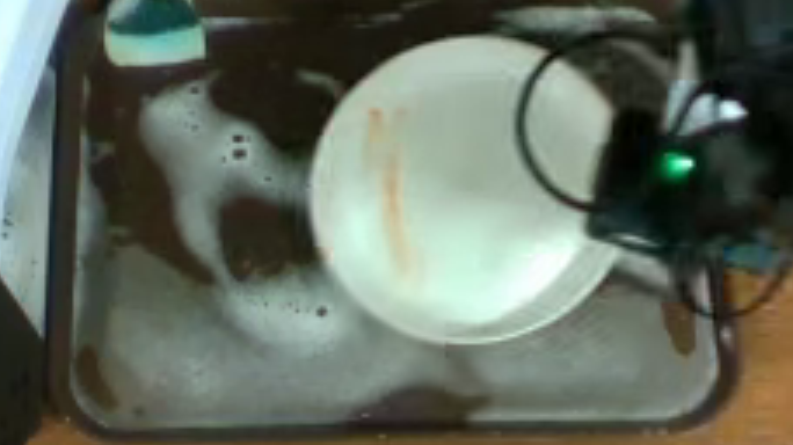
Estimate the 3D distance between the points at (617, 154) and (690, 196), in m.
0.049
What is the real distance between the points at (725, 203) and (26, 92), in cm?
33.6
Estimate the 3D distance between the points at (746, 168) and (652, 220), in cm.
14.8
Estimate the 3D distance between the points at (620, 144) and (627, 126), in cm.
1.0
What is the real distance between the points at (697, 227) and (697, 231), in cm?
0.4
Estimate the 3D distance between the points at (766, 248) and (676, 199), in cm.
6.8
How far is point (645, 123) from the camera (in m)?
0.808
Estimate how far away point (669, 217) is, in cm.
79.4
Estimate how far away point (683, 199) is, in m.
0.776
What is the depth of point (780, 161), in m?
0.640
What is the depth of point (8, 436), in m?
0.595
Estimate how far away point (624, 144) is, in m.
0.803
